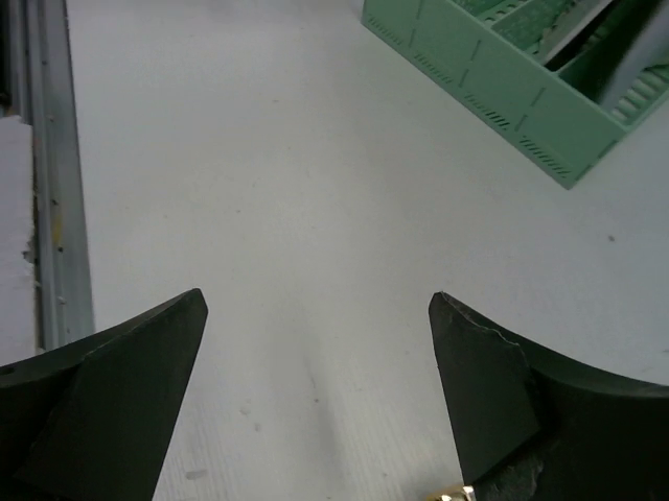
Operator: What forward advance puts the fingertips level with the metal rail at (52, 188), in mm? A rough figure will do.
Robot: Roughly 209 mm.
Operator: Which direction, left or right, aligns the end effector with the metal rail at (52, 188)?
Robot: Left.
